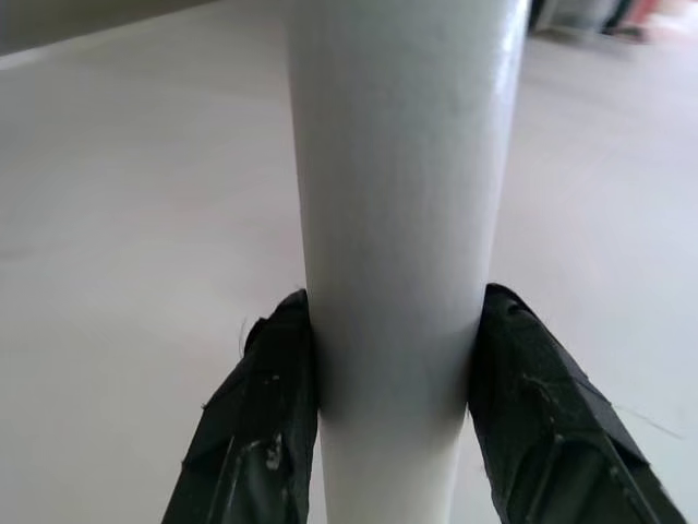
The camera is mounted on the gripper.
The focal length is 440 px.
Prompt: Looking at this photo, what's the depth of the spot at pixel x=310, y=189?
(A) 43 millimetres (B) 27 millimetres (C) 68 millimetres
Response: (C) 68 millimetres

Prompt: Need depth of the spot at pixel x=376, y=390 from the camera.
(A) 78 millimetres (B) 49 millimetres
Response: (A) 78 millimetres

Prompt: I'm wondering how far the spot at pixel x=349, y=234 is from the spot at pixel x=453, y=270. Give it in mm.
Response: 17 millimetres

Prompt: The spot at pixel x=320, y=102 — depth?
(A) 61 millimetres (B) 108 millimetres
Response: (A) 61 millimetres

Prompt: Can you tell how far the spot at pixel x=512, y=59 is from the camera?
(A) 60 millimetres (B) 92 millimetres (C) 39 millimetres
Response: (A) 60 millimetres

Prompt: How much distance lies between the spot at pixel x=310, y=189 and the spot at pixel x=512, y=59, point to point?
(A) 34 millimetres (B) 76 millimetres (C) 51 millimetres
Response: (A) 34 millimetres

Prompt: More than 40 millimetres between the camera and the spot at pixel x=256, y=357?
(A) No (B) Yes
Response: (B) Yes

